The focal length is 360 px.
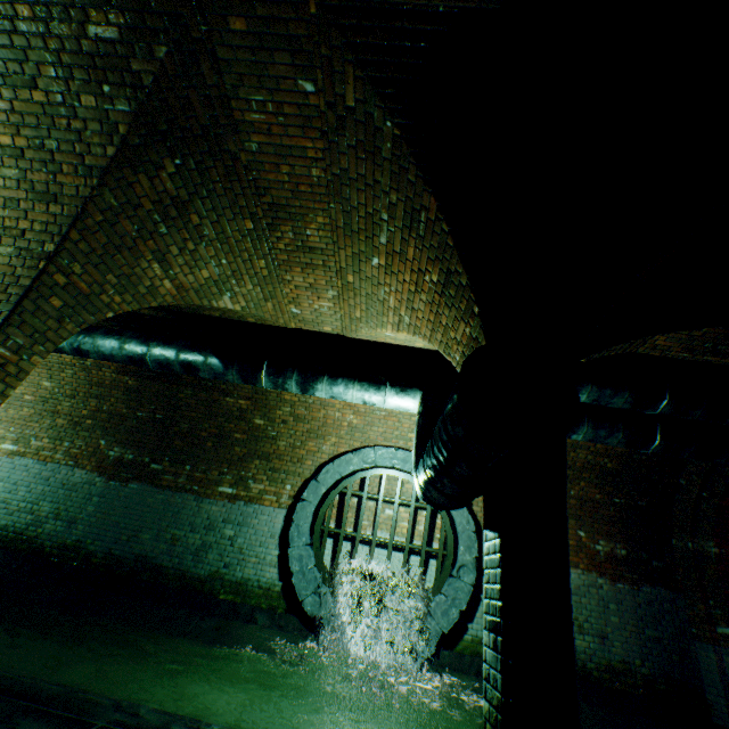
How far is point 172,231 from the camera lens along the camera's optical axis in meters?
4.13

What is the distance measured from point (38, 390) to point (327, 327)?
24.0 feet

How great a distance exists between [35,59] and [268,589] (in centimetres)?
761

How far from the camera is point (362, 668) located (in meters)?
5.65

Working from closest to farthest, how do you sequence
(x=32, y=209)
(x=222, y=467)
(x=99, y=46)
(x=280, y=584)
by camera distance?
(x=99, y=46) < (x=32, y=209) < (x=280, y=584) < (x=222, y=467)

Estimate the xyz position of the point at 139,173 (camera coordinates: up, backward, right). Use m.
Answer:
(1.85, -3.54, -2.18)

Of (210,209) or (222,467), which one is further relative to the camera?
(222,467)

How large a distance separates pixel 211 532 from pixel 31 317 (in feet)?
16.9

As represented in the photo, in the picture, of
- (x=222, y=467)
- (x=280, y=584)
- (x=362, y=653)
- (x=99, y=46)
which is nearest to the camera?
(x=99, y=46)

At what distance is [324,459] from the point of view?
761 cm

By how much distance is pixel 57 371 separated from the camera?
322 inches

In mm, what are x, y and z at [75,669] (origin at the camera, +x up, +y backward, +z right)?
(-3514, -4203, -3330)

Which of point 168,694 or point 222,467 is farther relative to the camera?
point 222,467

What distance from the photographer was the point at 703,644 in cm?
597

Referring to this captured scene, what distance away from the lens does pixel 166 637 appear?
18.2 feet

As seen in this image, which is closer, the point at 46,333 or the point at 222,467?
the point at 46,333

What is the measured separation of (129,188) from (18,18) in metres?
1.31

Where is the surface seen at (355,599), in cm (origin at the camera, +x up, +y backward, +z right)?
(-421, -653, -15)

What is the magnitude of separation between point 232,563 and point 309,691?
2.74 meters

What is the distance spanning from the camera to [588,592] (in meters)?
6.55

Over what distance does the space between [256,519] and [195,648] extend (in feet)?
7.12

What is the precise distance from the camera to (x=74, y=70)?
3066mm

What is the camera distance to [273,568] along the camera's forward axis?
22.2ft
